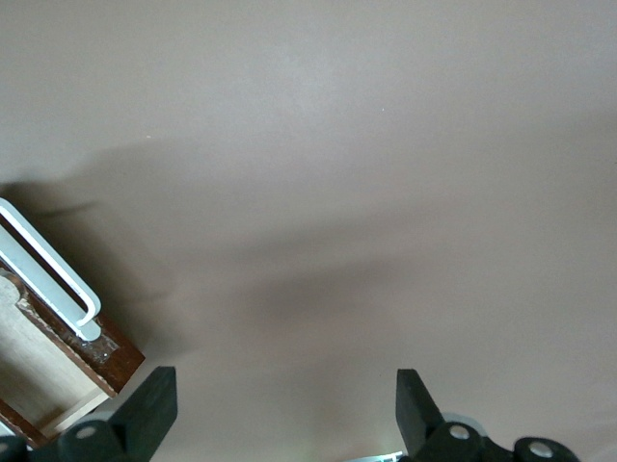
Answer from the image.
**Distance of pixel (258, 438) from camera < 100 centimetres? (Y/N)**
Y

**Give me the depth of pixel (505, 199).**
Roughly 56.3 centimetres

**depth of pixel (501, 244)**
Roughly 58.1 centimetres

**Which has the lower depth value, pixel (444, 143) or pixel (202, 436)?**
Pixel (444, 143)

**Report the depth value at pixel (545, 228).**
Roughly 57.5 centimetres

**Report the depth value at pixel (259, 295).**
Roughly 59.8 centimetres

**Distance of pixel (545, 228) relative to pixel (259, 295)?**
Roughly 45.7 centimetres

